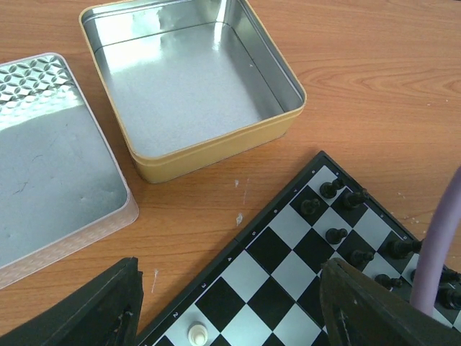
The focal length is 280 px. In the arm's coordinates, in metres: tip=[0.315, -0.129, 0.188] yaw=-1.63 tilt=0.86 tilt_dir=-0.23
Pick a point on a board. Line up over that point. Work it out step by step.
Board: pixel (255, 295)
Where the gripper would land: (195, 287)
Offset right in the image ~ 0.052 m
Offset up in the image ~ -0.006 m
Image right, in the arm's axes = (cos(yaw), sin(yaw)) = (cos(-1.63), sin(-1.63)) = (-0.059, -0.998)
Image up, in the arm's axes = (-sin(yaw), cos(yaw)) = (0.998, -0.059)
Move = offset right * image right + offset up * image up = 0.052 * (-0.059, -0.998) + (-0.006) * (0.998, -0.059) = (-0.009, -0.052) m
New position = tip + move = (0.315, -0.129) + (-0.009, -0.052) = (0.306, -0.181) m
Distance to move = sqrt((-0.009)**2 + (-0.052)**2) = 0.053 m
Lined up to begin with (within 0.02 m)? 0.053 >= 0.02, so no
